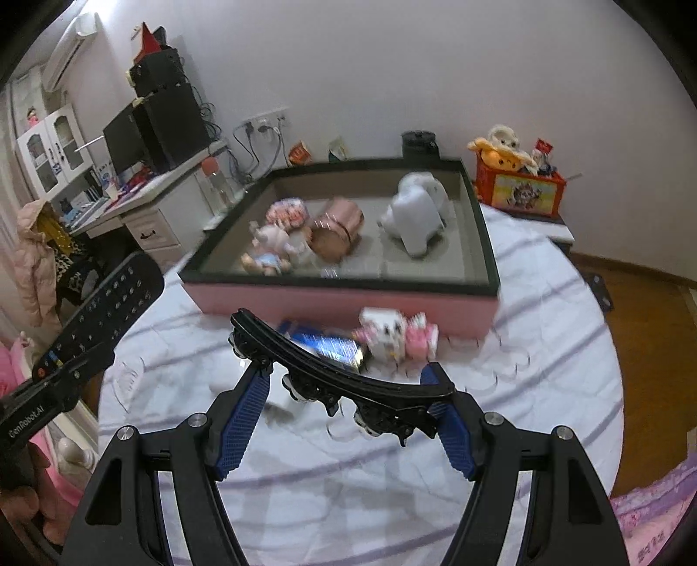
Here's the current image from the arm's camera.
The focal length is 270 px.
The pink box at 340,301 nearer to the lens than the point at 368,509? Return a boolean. false
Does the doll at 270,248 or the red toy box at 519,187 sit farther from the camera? the red toy box
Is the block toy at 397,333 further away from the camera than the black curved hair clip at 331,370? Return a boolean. true
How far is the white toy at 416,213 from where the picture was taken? 24cm
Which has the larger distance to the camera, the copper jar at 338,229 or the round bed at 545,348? the copper jar
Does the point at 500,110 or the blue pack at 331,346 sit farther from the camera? the point at 500,110
